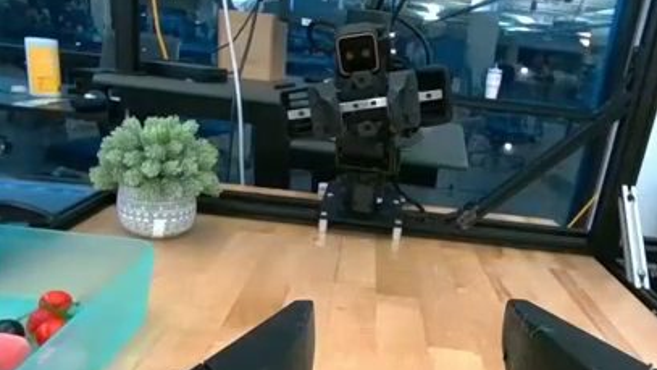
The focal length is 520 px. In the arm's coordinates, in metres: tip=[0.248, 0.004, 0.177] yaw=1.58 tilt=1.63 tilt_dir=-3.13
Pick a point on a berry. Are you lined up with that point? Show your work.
Berry: pixel (10, 327)
Where the gripper would land if lowered straight down: below the picture
Error right in the picture ≈ -0.261 m
Error up in the picture ≈ 0.255 m
Picture right, in the arm's axes = (cos(yaw), sin(yaw)) = (cos(1.58), sin(1.58)) = (-0.009, 1.000)
Picture up, in the arm's axes = (-sin(yaw), cos(yaw)) = (-1.000, -0.009)
Move = error right × picture right + error up × picture up = -0.261 × (-0.009, 1.000) + 0.255 × (-1.000, -0.009) = (-0.253, -0.263) m
Goal = tip + move = (0.248, 0.004) + (-0.253, -0.263) = (-0.005, -0.259) m
Length of the move = √((-0.253)² + (-0.263)²) = 0.365 m
Lined up (within 0.02 m)? 0.365 ≥ 0.02, so no
